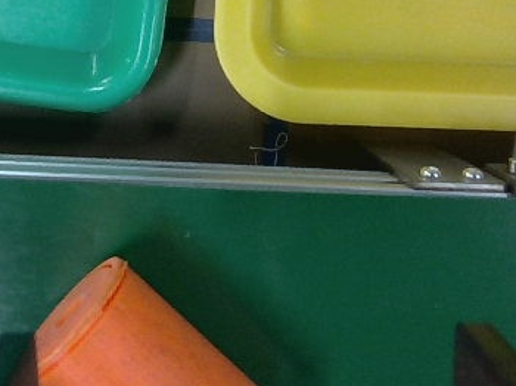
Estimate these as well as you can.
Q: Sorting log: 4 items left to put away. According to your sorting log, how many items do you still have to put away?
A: I have 4 items left to put away.
Q: How much do the fingers need to go left or right to get in line with the plain orange cylinder at <157, 374>, in metres?
A: From here, 0.021 metres left.
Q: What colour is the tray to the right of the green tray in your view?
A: Yellow
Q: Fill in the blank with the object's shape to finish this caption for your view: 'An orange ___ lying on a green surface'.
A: Cylinder
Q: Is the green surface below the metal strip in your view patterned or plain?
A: Plain, with no pattern
Q: Along the gripper's forward direction, how far do the fingertips have left to the plain orange cylinder at <157, 374>, in metres?
A: Estimated 0.029 metres.
